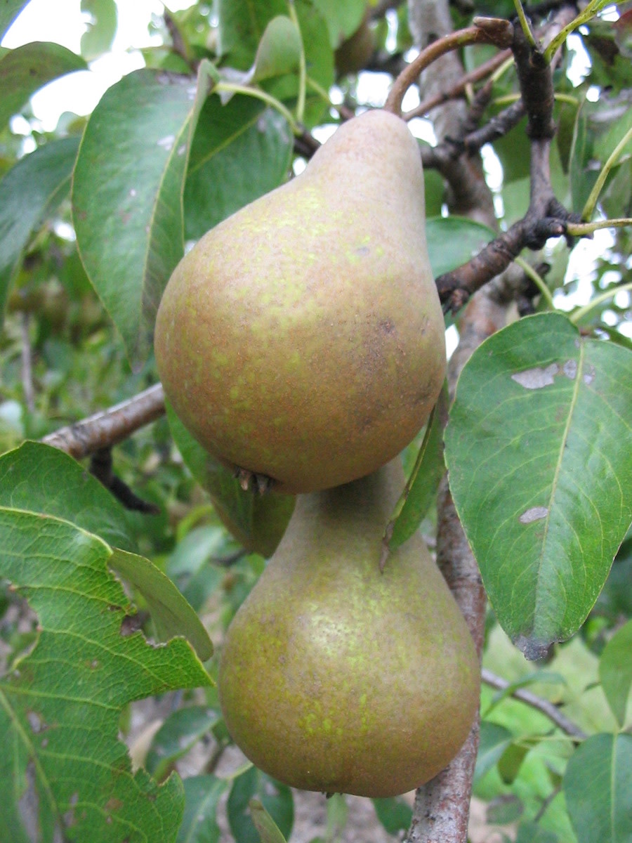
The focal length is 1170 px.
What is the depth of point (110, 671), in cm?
25.1
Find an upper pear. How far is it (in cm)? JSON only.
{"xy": [310, 316], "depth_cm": 26.7}
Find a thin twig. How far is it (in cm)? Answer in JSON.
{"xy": [443, 46], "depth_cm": 32.1}
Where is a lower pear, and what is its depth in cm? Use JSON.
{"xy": [350, 654], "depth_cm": 28.7}
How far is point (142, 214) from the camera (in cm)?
32.6
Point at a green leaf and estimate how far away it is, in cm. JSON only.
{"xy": [135, 195], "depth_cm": 32.9}
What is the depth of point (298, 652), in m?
0.29
